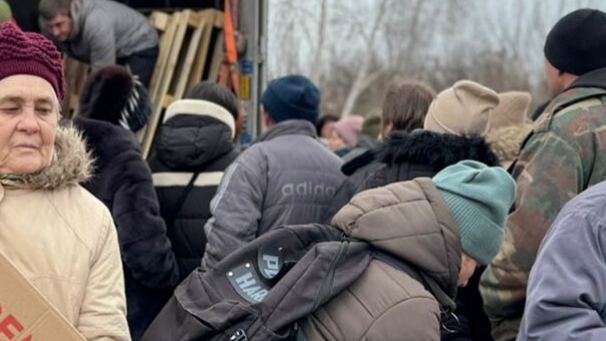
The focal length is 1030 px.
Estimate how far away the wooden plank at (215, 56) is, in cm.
746.9
